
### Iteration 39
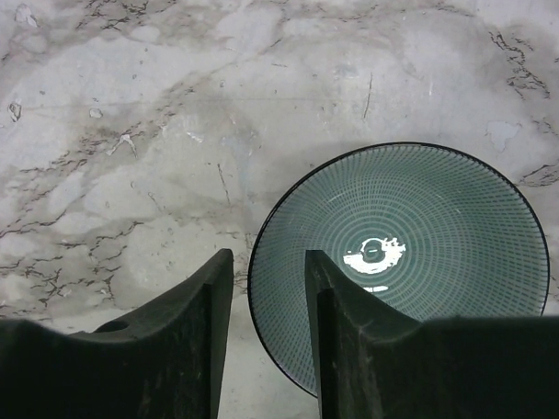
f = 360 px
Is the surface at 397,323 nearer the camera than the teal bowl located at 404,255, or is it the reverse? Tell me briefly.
The surface at 397,323 is closer to the camera.

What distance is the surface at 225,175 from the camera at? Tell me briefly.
About 18.8 centimeters from the camera.


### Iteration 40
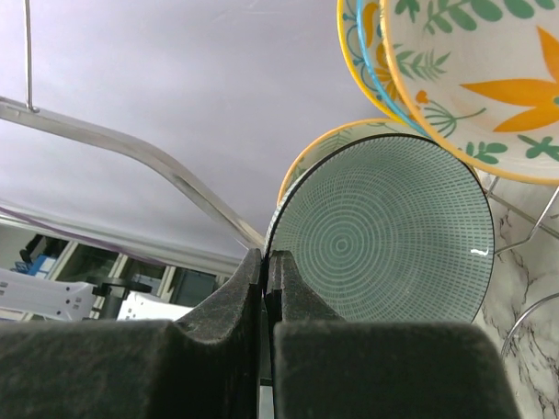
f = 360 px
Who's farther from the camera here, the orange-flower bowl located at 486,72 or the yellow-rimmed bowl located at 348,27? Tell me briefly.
The yellow-rimmed bowl is further.

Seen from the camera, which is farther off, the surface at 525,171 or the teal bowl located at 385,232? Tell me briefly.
The teal bowl located at 385,232 is further.

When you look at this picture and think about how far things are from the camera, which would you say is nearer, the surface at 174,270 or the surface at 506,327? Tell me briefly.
The closer one is the surface at 506,327.

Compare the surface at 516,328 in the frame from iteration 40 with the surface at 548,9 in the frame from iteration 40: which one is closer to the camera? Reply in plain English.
Should be the surface at 548,9 in the frame from iteration 40.


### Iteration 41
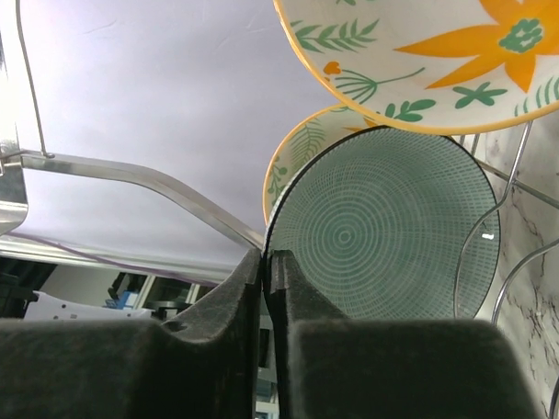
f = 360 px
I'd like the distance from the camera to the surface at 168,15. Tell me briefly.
I'd estimate 45.1 centimeters.

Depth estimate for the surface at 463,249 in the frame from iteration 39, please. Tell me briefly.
15.9 centimeters.


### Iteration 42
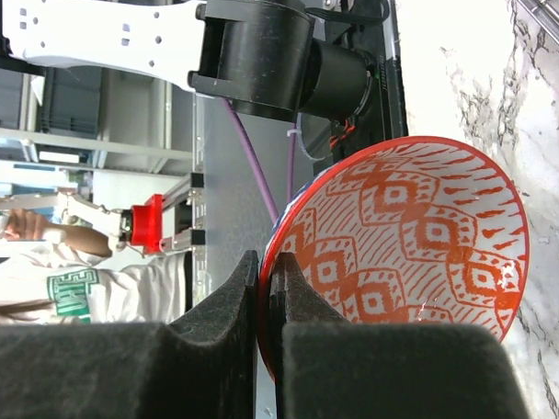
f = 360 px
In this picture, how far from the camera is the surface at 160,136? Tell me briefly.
Close to 199.2 centimeters.

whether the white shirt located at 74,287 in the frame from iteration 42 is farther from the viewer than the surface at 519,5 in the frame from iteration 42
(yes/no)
yes


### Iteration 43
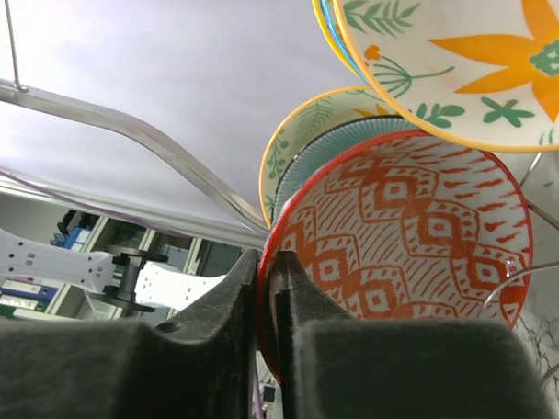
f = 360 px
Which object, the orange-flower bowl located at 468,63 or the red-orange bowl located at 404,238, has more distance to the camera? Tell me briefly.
Looks like the red-orange bowl.

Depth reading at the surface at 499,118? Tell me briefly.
12.1 centimeters.

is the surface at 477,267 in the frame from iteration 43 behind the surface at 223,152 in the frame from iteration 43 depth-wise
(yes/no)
no

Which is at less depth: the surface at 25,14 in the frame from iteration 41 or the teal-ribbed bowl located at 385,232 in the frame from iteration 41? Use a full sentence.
The teal-ribbed bowl located at 385,232 in the frame from iteration 41 is closer to the camera.

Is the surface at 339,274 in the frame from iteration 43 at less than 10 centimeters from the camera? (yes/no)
no

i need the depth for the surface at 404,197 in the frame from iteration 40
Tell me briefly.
16.5 centimeters or so.

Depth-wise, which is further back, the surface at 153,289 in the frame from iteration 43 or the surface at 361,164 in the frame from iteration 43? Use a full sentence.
The surface at 153,289 in the frame from iteration 43, it's more distant.

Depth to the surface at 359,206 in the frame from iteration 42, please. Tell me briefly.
Its depth is about 15.9 centimeters.

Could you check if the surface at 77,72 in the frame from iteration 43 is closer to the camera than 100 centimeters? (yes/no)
yes

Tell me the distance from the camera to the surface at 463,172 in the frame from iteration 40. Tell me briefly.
Somewhere near 15.5 centimeters.

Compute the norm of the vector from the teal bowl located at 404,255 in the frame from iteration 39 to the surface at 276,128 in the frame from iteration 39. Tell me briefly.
9.0 centimeters

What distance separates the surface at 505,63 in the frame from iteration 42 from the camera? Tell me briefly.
Close to 22.3 centimeters.

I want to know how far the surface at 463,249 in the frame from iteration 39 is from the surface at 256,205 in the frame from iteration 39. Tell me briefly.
Just about 10.1 centimeters.

